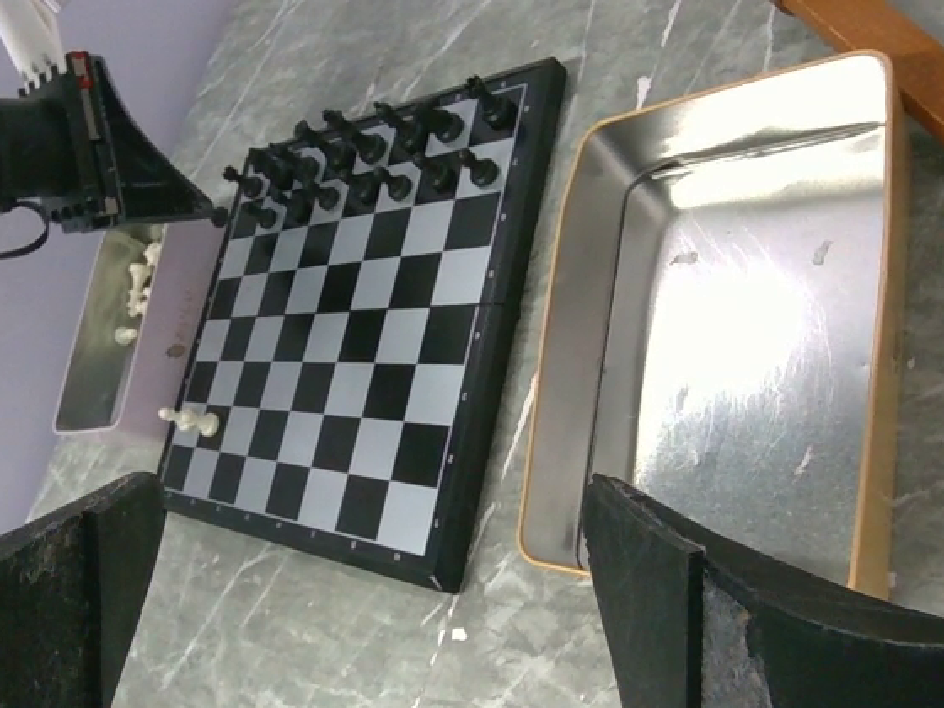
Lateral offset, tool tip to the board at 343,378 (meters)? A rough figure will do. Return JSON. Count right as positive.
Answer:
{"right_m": -0.03}
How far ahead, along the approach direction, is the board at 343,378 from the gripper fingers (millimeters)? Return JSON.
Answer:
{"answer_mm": 203}
